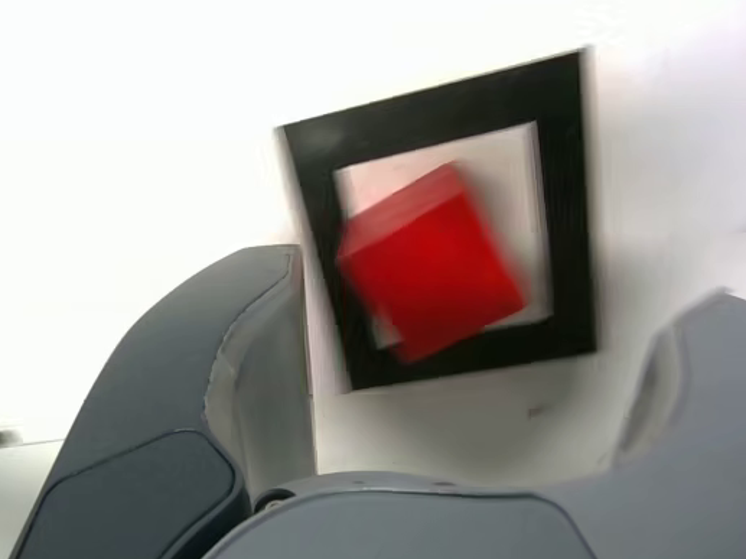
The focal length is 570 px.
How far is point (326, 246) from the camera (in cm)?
20.4
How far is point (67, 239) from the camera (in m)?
0.22
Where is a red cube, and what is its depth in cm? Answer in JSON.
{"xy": [420, 259], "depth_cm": 16.7}
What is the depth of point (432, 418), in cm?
22.9
